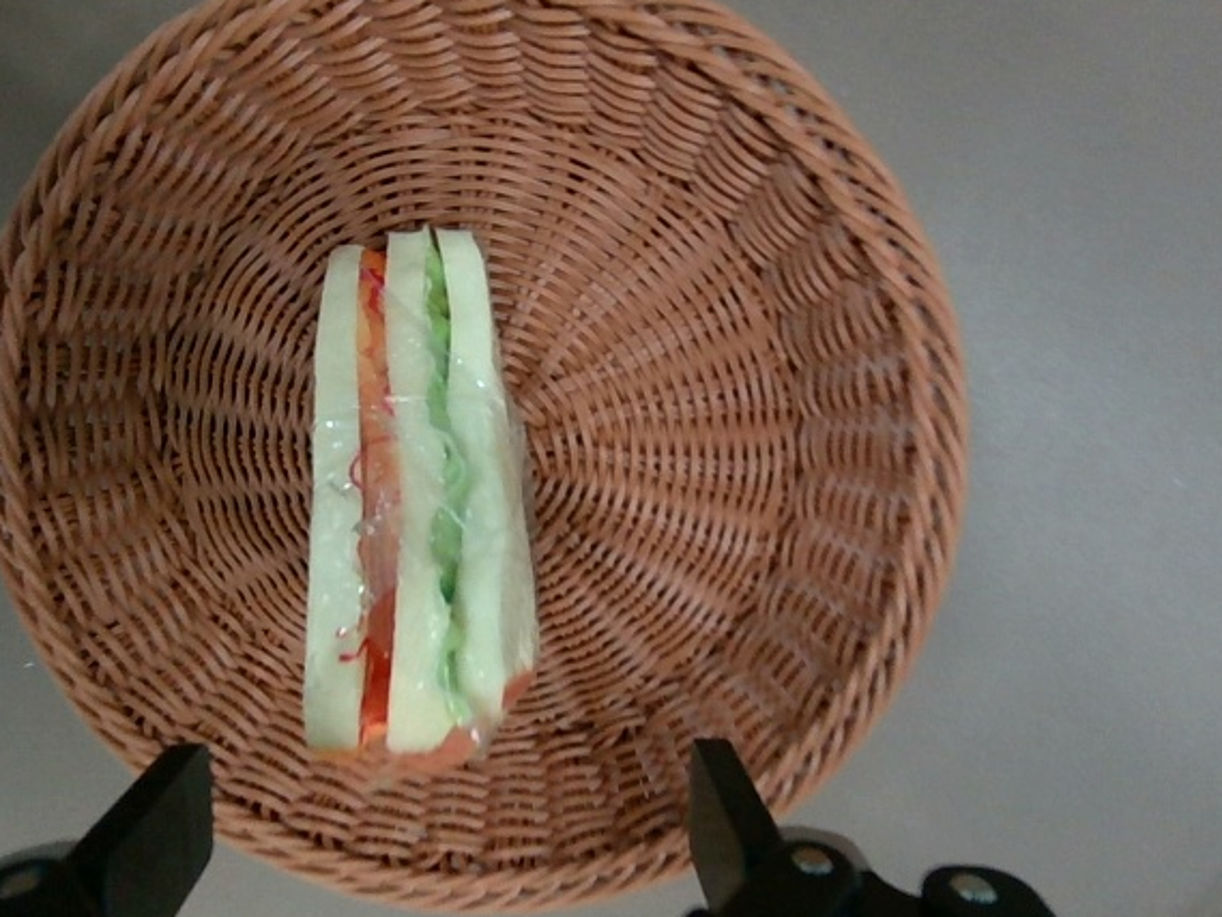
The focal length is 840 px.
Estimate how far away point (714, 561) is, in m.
0.28
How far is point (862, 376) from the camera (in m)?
0.25
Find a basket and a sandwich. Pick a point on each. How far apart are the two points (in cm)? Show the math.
Basket: pixel (778, 267), depth ≈ 26.1 cm
Sandwich: pixel (415, 492), depth ≈ 20.2 cm
Gap in the image plane ≈ 12.2 cm
Depth gap = 26.1 - 20.2 = 5.9 cm
Distance = sqrt(gap in the image plane^2 + depth gap^2) = sqrt(12.2^2 + 5.9^2) = 13.6 cm
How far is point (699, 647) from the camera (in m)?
0.29
